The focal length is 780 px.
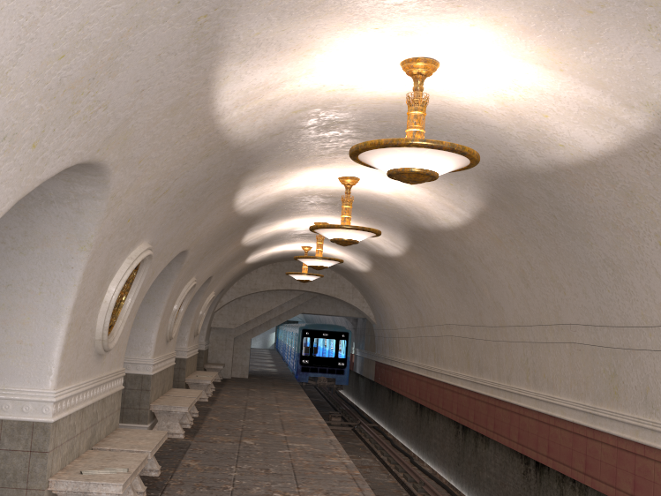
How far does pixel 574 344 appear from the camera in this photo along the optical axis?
9.62 m

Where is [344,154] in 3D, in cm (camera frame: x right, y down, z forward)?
(17, -112, 947)

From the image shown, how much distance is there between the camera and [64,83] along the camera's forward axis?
12.2 ft

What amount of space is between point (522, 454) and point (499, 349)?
1740mm

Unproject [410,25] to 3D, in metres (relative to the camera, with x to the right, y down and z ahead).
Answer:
(0.55, -1.52, 5.40)

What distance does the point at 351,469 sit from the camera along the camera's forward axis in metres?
10.7

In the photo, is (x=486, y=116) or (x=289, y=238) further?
(x=289, y=238)

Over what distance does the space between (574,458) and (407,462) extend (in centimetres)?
887

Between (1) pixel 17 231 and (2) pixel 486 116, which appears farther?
(2) pixel 486 116

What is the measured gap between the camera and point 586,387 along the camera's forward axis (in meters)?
9.35

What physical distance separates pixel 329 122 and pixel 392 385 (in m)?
15.7

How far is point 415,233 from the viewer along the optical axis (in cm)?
1350

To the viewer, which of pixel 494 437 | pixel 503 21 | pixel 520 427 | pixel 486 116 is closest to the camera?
pixel 503 21

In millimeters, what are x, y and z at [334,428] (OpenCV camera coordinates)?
(107, 5534, 23867)

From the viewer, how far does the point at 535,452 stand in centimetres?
1089

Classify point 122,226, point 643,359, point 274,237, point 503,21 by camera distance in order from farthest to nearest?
point 274,237 > point 643,359 > point 122,226 > point 503,21

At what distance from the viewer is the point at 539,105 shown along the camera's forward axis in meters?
6.47

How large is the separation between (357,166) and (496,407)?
5.09 metres

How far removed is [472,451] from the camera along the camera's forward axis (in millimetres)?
14266

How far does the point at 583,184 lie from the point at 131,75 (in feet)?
15.2

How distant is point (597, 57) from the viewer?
17.6ft

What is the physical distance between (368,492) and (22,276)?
495 cm

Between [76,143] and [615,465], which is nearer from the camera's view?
[76,143]
